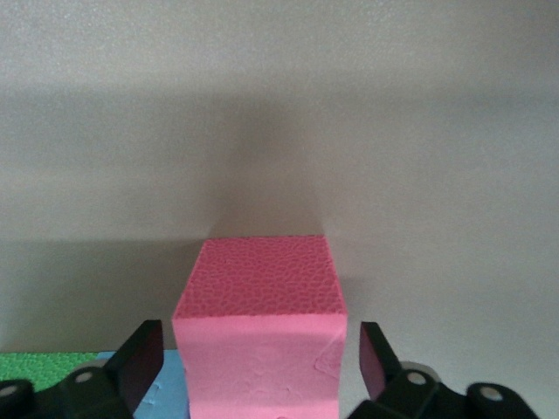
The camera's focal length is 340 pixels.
How long is a straight line from the fingertips to the pink block at (261, 336), in centimeters? Digits only.
5.7
Which way should I jog the tool to line it up with the green block at (44, 365), left or right?
left
Lining up with the light blue block at (170, 398) — what's the left/right and up/down move for the gripper, in centimeters? Digits only. Use signs: + is right and up.
[-4.5, -2.9]
Along the approach direction, how far must the gripper still advance to reach the green block at (44, 365), in centimeters? Digits only.
1.9
